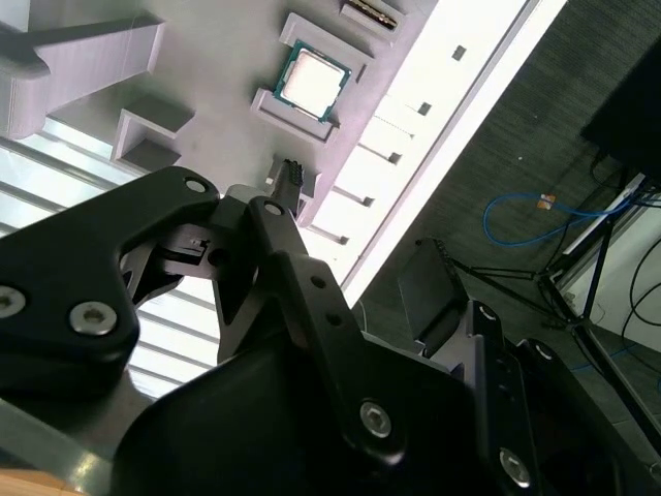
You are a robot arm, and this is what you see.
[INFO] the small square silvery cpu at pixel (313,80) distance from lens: 25.3 centimetres
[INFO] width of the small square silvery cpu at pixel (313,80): 3.7 centimetres
